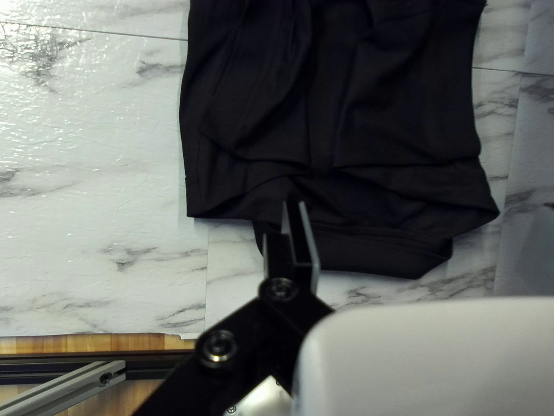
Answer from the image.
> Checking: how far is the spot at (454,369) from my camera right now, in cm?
Roughly 6.9 centimeters.
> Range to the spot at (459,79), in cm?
Roughly 40.0 centimeters from the viewpoint.
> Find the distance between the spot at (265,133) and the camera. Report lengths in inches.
Around 14.6 inches.
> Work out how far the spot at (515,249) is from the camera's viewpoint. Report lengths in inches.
17.9 inches or so.
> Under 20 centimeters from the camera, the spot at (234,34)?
nope
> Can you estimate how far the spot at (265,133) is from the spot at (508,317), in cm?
Close to 30.8 centimeters.
